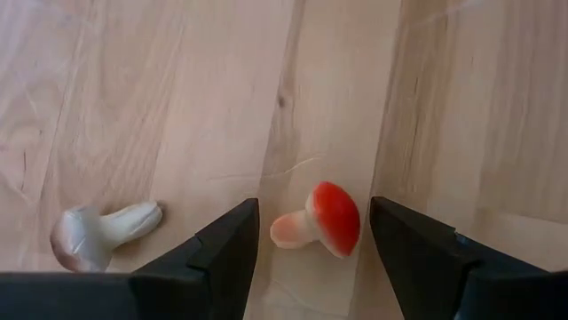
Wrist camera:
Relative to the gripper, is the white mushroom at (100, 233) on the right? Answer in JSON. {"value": false}
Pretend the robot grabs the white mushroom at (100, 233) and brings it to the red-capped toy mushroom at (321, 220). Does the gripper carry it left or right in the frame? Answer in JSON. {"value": "right"}
